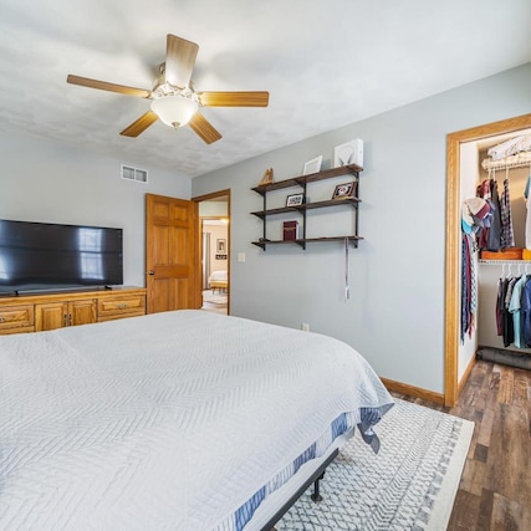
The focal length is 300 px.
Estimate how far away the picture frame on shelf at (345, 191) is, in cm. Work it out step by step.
Opposite edges: (333, 191), (356, 189)
Real span ≈ 22.3 cm
Span in the image = sqrt((356 - 333)^2 + (191 - 189)^2) = 23 px
Distance = focal length * real span / span in the image = 300 * 22.3 / 23 = 290.9 cm
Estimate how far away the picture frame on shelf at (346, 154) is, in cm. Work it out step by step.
Opposite edges: (333, 153), (363, 153)
Real span ≈ 27.8 cm
Span in the image = 363 - 333 = 30 px
Distance = focal length * real span / span in the image = 300 * 27.8 / 30 = 278.0 cm
